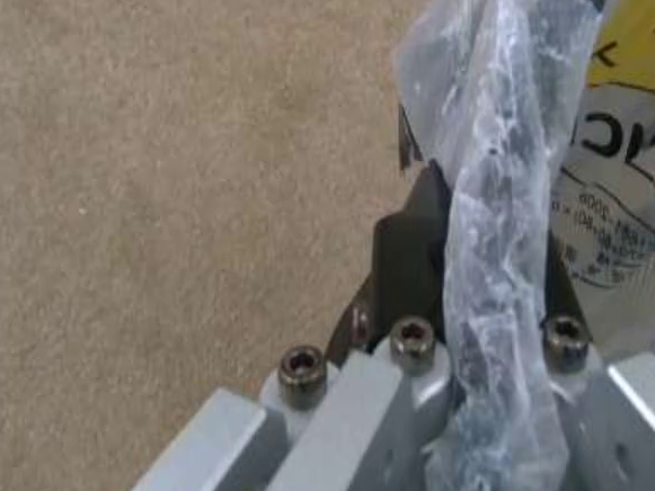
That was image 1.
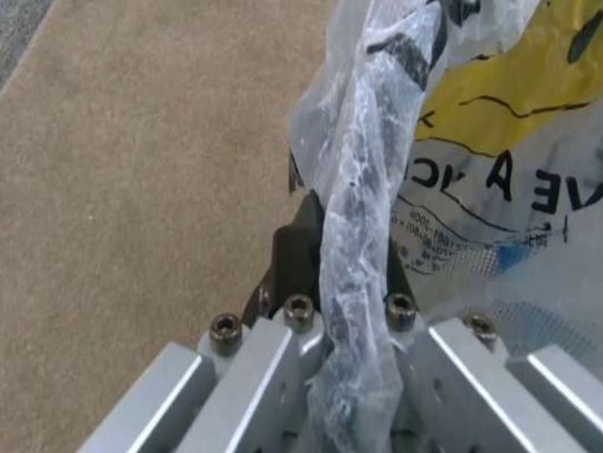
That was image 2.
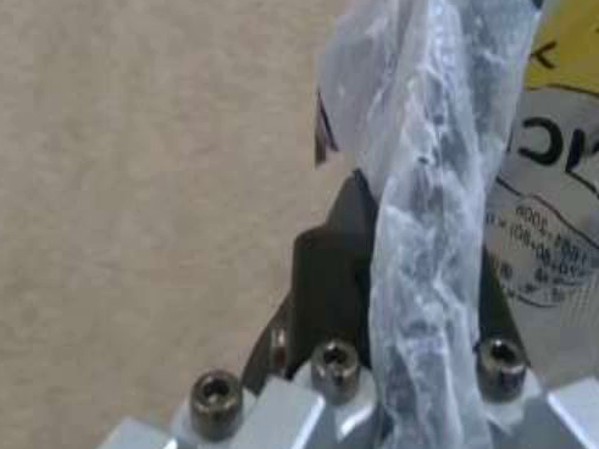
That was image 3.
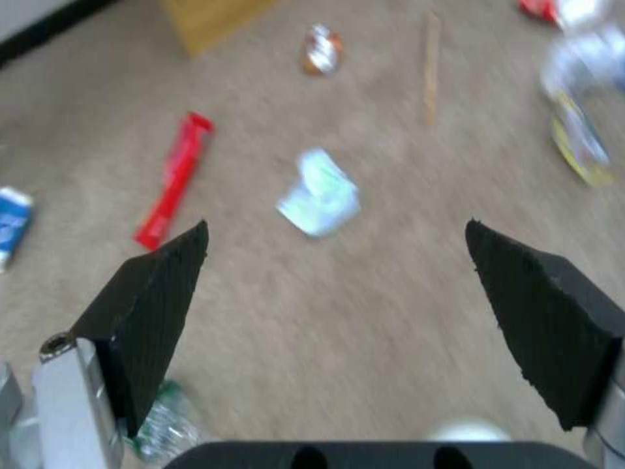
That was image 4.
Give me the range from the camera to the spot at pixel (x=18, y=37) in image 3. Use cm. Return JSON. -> {"answer_cm": 51.6}
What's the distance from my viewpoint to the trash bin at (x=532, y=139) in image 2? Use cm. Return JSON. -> {"answer_cm": 17.6}
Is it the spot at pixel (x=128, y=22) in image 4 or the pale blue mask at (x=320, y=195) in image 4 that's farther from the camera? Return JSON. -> {"answer": "spot at pixel (x=128, y=22) in image 4"}
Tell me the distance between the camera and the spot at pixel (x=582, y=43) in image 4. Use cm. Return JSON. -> {"answer_cm": 48.3}
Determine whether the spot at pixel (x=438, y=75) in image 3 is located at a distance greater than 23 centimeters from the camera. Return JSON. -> {"answer": false}
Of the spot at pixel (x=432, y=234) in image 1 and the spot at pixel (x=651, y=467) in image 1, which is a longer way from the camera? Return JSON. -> {"answer": "spot at pixel (x=432, y=234) in image 1"}
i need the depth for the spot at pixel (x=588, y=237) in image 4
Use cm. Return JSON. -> {"answer_cm": 40.3}
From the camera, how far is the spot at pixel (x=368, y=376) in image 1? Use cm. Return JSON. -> {"answer_cm": 8.7}
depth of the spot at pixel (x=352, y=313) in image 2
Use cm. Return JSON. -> {"answer_cm": 9.6}
